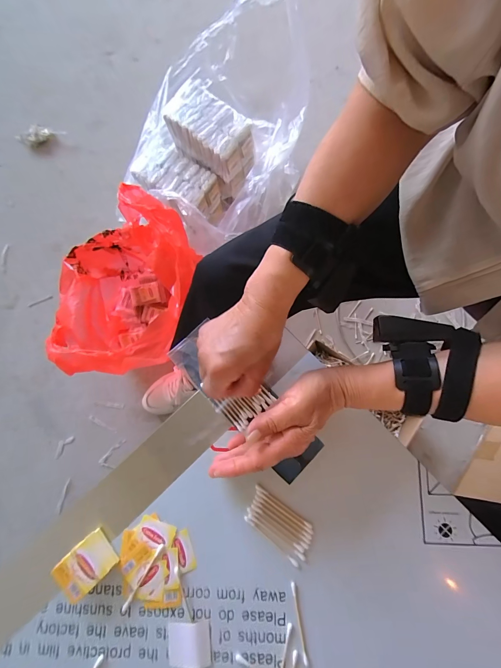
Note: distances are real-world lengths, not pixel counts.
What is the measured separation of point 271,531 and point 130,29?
153.0 centimetres

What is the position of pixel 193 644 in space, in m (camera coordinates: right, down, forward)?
(-0.058, 0.315, 0.295)

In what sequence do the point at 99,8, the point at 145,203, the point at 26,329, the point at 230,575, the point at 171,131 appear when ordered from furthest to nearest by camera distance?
the point at 99,8, the point at 26,329, the point at 171,131, the point at 145,203, the point at 230,575

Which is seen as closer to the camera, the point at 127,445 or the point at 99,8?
the point at 127,445

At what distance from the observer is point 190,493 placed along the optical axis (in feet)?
1.080

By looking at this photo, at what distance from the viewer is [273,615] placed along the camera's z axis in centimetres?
30.3

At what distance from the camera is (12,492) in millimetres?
748

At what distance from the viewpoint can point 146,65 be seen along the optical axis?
1.067 metres

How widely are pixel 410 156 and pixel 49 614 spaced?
56.9cm

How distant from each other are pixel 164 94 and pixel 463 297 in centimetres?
80.8

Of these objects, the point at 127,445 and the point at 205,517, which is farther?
the point at 127,445

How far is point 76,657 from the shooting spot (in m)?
0.293

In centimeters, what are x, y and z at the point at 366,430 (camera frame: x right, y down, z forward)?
(13.2, 11.0, 33.4)

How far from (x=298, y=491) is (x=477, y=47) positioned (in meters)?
0.380

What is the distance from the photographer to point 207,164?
0.758 metres

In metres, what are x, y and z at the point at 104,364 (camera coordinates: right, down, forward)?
(-0.270, 0.057, 0.542)

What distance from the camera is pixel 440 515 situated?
1.049 feet

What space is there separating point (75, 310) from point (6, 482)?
55.0 cm

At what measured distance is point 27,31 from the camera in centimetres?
104.5

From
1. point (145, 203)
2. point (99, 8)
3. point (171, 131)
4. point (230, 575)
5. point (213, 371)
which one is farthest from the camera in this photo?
point (99, 8)

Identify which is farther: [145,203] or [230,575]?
[145,203]

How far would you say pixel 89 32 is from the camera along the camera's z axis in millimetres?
1037

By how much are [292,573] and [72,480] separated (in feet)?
2.260
